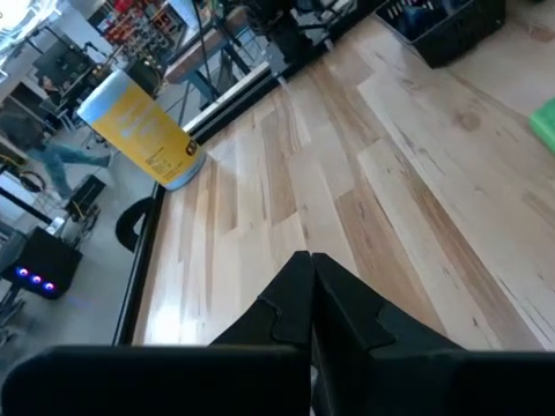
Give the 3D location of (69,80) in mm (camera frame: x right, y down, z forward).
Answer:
(-2881, -1773, 5171)

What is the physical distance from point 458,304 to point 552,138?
138mm

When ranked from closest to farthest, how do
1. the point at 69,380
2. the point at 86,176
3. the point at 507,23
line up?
the point at 69,380 → the point at 507,23 → the point at 86,176

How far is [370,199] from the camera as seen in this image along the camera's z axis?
374 mm

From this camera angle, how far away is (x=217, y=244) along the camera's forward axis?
1.650ft

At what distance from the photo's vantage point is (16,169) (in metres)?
4.362

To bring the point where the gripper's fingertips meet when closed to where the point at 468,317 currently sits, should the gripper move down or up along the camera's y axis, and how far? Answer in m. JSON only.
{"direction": "down", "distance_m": 0.052}

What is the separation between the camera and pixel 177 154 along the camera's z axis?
68.3 cm

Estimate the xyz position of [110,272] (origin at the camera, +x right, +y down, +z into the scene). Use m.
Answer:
(-1.359, 0.523, 3.030)

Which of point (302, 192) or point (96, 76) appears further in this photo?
point (96, 76)

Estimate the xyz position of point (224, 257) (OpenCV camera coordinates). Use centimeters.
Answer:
(-6.7, 6.2, 47.4)

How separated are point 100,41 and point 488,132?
596.7 cm

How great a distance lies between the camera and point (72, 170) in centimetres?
503.5

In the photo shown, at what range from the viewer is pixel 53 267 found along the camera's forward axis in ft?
10.927

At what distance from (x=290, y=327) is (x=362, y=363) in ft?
0.042

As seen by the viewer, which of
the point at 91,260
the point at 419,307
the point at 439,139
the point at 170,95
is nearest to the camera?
the point at 419,307

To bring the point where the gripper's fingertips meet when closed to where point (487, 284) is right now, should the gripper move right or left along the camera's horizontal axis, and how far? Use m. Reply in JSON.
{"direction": "right", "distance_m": 0.132}

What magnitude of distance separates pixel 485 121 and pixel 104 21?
5989 mm

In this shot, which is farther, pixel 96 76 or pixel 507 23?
pixel 96 76

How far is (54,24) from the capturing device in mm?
4886

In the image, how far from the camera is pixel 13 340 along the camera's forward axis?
3419 mm

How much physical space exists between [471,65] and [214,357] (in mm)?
459

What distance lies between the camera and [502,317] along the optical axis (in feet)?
0.763

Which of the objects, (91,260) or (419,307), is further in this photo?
(91,260)

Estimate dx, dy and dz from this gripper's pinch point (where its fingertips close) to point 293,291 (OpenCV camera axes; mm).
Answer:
(-7, -3, -31)

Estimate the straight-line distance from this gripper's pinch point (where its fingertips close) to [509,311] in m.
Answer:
0.188

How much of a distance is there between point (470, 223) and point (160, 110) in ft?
1.824
